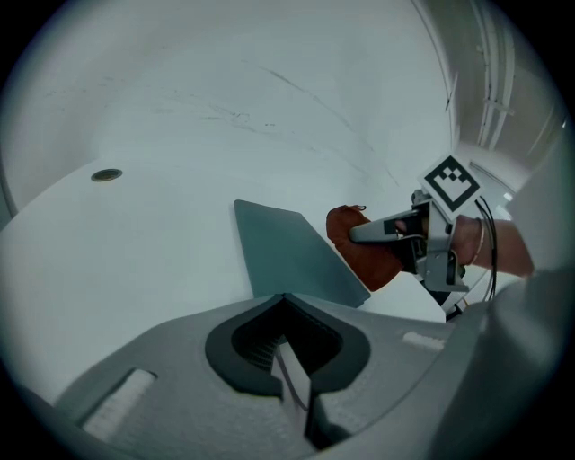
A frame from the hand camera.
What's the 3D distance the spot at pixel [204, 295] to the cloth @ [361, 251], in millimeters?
208 millimeters
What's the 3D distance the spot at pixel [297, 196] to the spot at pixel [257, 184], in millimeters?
153 millimeters
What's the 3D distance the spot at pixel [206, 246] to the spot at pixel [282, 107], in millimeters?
388 millimeters
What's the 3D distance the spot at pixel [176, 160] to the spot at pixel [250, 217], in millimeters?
275 millimeters
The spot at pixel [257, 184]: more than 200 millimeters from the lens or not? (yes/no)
yes
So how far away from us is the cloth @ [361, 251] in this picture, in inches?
7.5 inches
